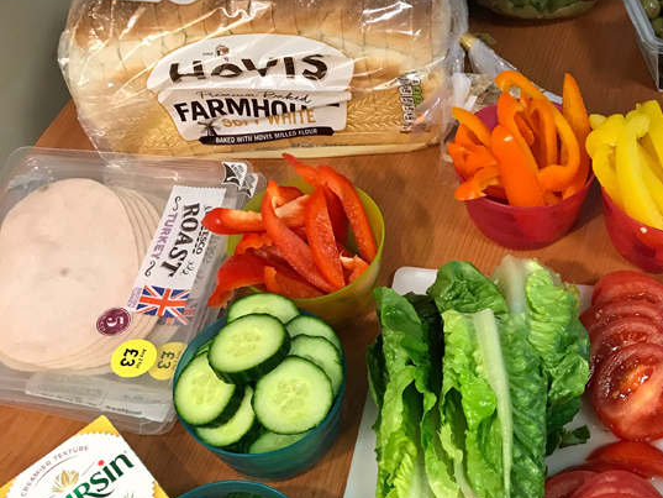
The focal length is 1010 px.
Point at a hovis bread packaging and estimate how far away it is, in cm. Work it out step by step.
Pixel: (267, 41)
Edge pixels: (59, 56), (463, 30)
Apparent span = sqrt((463 - 59)^2 + (56 - 30)^2) = 405 px
Actual span ≈ 27.7 cm
Depth = focal length * actual span / apparent span = 1010 * 27.7 / 405 = 69.1 cm
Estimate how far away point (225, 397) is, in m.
0.569
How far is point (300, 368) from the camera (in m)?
0.571
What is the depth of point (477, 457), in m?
0.540
